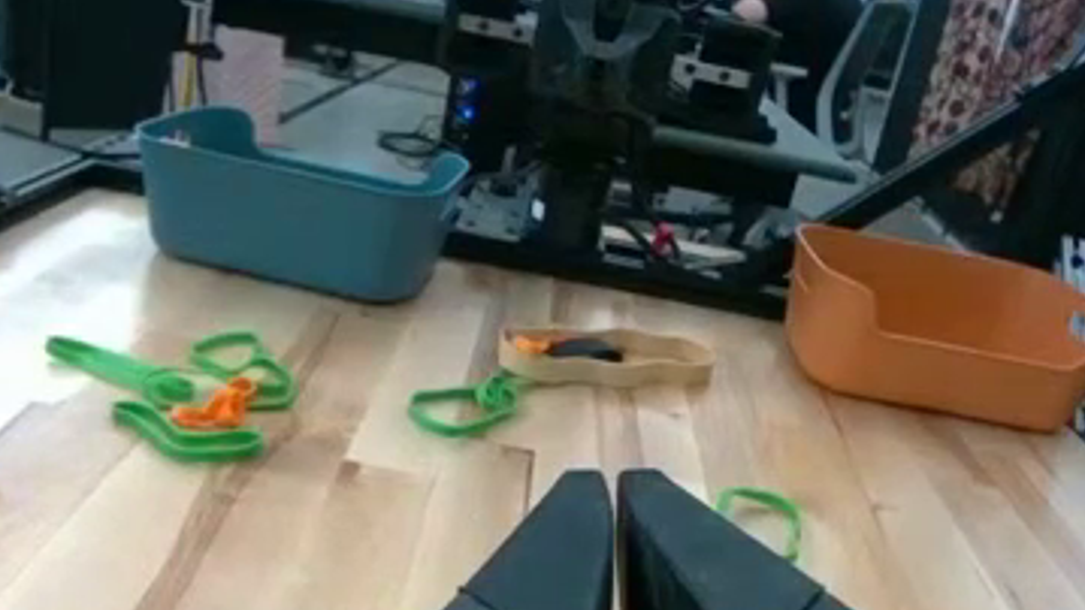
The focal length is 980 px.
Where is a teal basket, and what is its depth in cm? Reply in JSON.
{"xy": [291, 221], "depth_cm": 60.6}
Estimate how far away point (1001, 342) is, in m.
0.732
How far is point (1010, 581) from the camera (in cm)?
46.0
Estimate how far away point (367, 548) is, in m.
0.393
